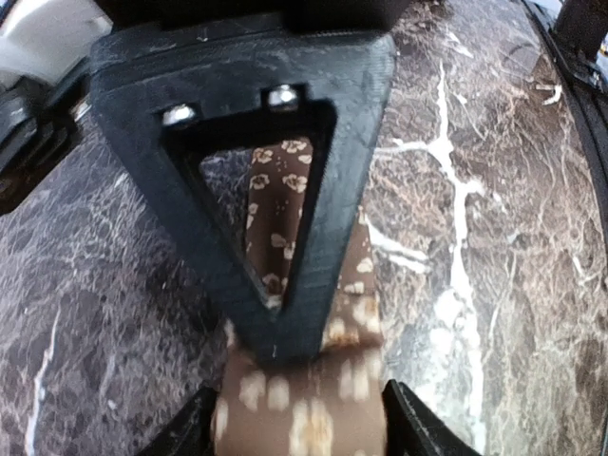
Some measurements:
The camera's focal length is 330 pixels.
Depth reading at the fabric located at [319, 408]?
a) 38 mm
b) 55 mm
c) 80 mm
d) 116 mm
c
